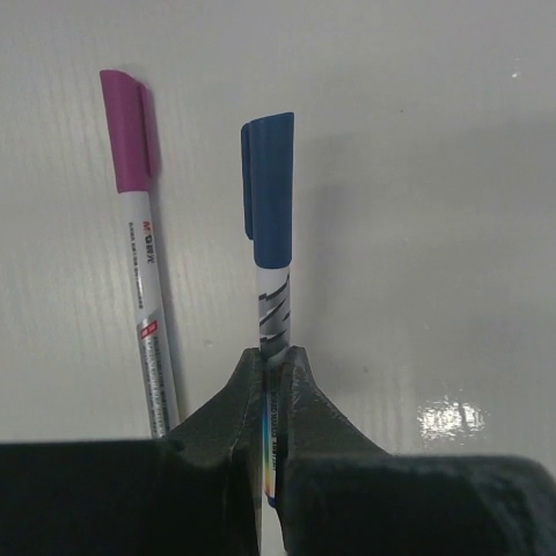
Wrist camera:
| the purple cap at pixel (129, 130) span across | 12 mm. |
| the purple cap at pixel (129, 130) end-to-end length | 41 mm. |
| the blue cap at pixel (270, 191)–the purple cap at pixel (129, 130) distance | 69 mm. |
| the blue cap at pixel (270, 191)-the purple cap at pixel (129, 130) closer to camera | The blue cap. |
